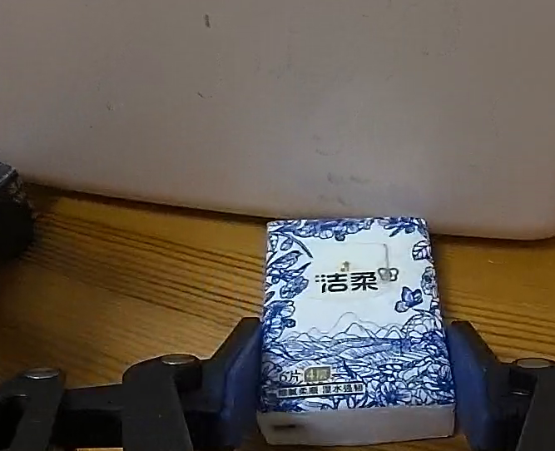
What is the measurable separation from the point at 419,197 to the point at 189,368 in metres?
0.10

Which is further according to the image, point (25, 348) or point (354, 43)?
point (25, 348)

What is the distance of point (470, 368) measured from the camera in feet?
0.36

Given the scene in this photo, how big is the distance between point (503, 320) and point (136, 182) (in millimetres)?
123

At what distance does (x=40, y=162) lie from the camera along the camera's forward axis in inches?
8.19

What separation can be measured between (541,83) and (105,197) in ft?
0.52

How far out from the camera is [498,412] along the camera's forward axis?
95 mm

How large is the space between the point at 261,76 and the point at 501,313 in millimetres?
98

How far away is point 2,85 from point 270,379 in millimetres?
128

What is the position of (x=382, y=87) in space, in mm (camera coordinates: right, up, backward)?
(25, 34, -149)

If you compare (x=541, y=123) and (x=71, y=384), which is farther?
(x=71, y=384)

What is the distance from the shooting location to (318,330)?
0.14 metres

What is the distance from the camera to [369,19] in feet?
0.44

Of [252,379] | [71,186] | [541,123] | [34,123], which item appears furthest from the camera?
[71,186]

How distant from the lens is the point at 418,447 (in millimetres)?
145

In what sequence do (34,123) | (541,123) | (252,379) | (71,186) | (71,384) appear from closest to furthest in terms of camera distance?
1. (252,379)
2. (541,123)
3. (71,384)
4. (34,123)
5. (71,186)

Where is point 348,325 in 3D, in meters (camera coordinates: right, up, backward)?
(0.016, -0.022, -0.137)

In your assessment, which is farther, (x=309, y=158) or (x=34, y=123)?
(x=34, y=123)

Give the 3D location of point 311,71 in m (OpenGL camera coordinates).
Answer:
(0.008, 0.038, -0.150)

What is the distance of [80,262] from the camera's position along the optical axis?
0.20 meters

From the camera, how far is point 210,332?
0.18 m

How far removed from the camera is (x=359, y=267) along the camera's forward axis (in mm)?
149

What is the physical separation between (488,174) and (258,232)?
8.1 cm
